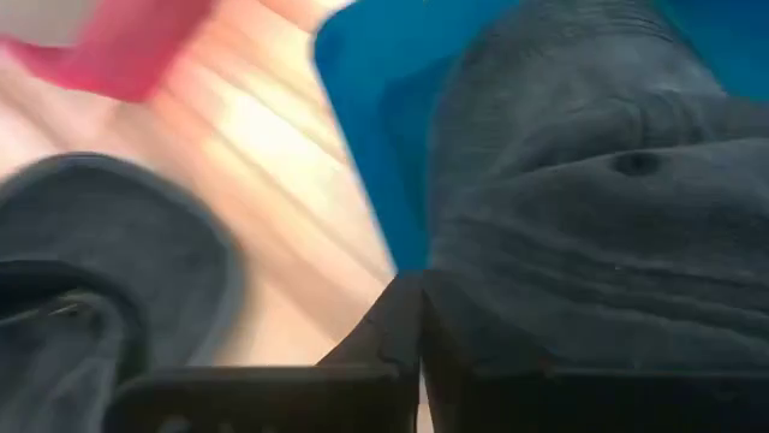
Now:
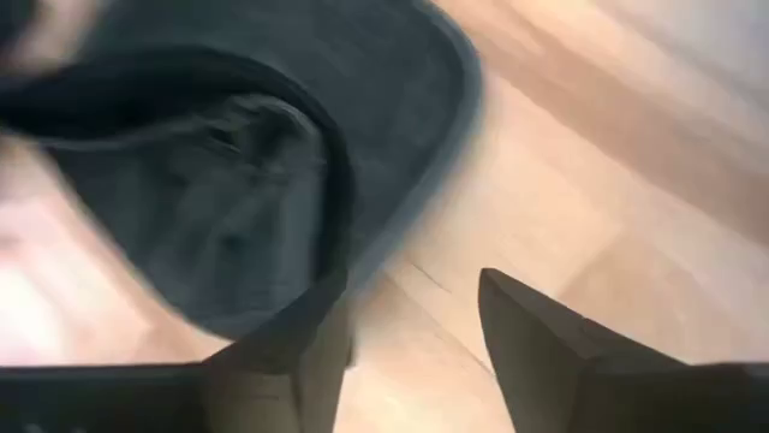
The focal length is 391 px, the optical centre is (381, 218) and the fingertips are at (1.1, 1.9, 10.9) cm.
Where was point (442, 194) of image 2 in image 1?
[222, 351]
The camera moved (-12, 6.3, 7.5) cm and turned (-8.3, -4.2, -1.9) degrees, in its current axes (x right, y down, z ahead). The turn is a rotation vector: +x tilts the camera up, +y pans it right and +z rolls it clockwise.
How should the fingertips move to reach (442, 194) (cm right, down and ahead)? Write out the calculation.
Same point in image 1: (222, 351)
Lens distortion: small
Corrected for the turn = (222, 351) rotated by (8.3, 4.2, 1.9) degrees = (256, 283)
Disparity in x = 256 − 442 = -186 px
Pixels from centre = 256 − 381 = -125 px
Depth = (focal length × move right − pixels from centre × move ahead) / disparity = (391 × (-12) − (-125) × 7.5) / (-186) = (-4692 − (-937.5)) / (-186) = -3754.5 / (-186) = 20.2 cm
Right of the camera = (x − centre x) × depth / focal length = (442 − 381) × 20.2 / 391 = 3.2 cm
Down from the camera = (y − centre y) × depth / focal length = (194 − 218) × 20.2 / 391 = -1.2 cm
Offset = (right, down, depth) − fingertips = (3.2, -1.2, 20.2) − (1.1, 1.9, 10.9) = (2.1, -3.1, 9.3) cm
Between the fingers? no
